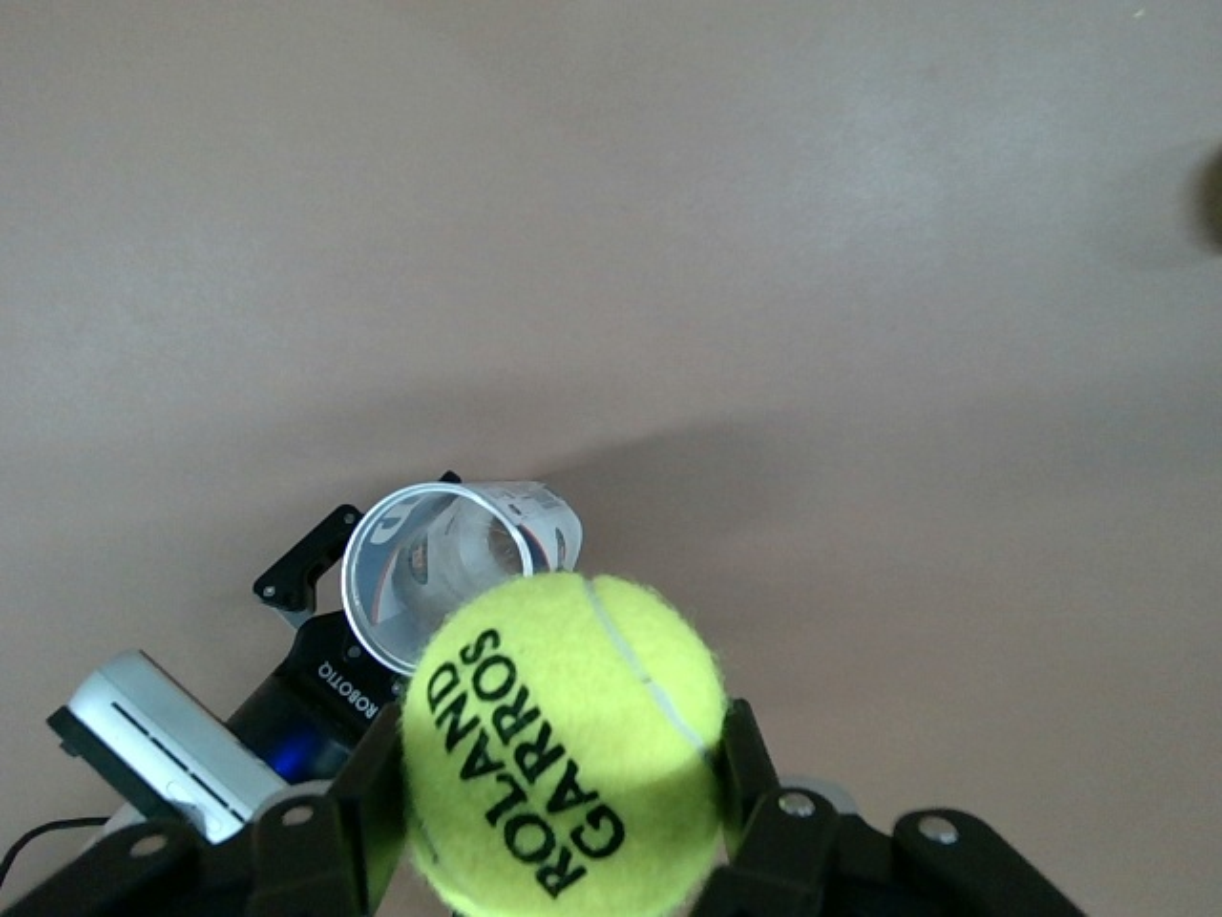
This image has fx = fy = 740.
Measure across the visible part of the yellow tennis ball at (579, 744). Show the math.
True span ≈ 5.8 cm
Opposite edges: (401, 744), (720, 744)
Span in the image = 720 - 401 = 319 px
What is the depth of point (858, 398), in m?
0.462
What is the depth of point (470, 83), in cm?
43.4
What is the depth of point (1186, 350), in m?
0.446
